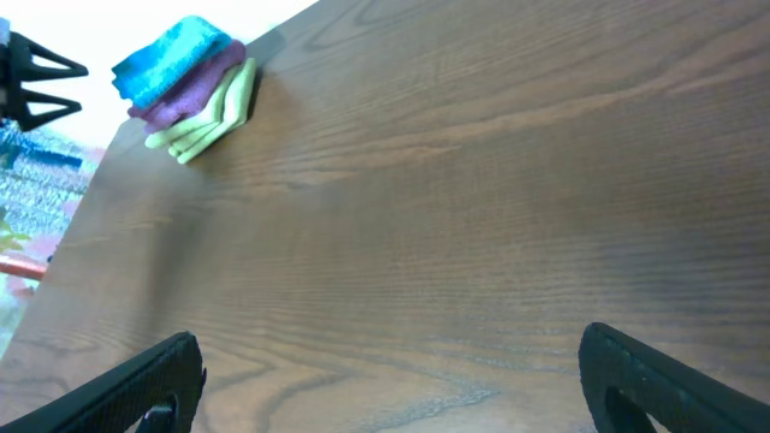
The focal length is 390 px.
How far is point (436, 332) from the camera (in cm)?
26.0
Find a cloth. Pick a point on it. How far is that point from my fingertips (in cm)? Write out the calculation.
Where the fingertips would meet: pixel (380, 358), depth: about 9.5 cm
Cloth: pixel (153, 67), depth: about 53.4 cm
Forward = object depth - fingertip depth = 53.4 - 9.5 = 43.9 cm
Right of the fingertips: about -31.4 cm
Down from the fingertips: about -23.8 cm
Straight-line distance = sqrt(forward^2 + right^2 + down^2) = sqrt(43.9^2 + (-31.4)^2 + (-23.8)^2) = 59.0 cm
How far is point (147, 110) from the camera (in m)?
0.565
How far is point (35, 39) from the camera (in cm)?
81.5
